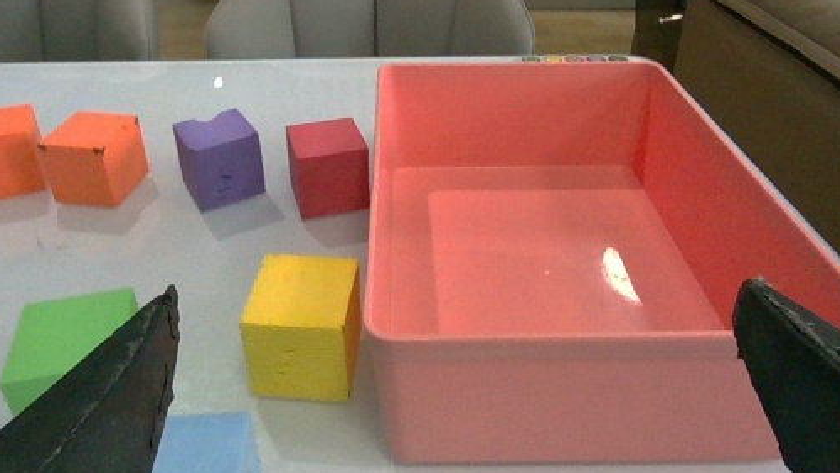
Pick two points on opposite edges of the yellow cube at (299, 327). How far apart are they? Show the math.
Actual size ≈ 8.4 cm
Edge pixels: (297, 398), (303, 256)
Apparent size = √((303 - 297)² + (398 - 256)²) = 142 px
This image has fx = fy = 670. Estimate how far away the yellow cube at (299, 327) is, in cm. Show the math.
Distance from the camera = focal length × actual size / apparent size = 670 × 8.4 / 142 = 39.6 cm
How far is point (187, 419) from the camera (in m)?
0.31
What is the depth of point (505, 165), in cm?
62.5
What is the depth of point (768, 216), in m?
0.40
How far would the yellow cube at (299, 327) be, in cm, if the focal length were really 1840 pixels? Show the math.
Distance from the camera = focal length × actual size / apparent size = 1840 × 8.4 / 142 = 108.8 cm
